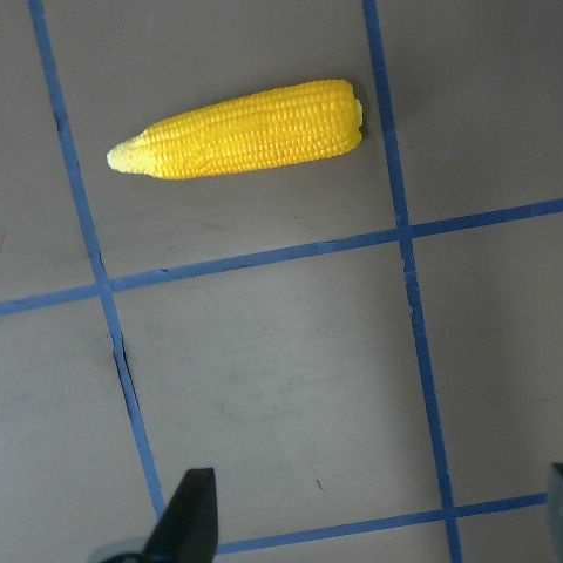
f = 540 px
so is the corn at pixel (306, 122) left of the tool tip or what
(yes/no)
Yes

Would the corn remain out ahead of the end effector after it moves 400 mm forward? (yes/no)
No

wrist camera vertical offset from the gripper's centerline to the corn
Up 142 mm

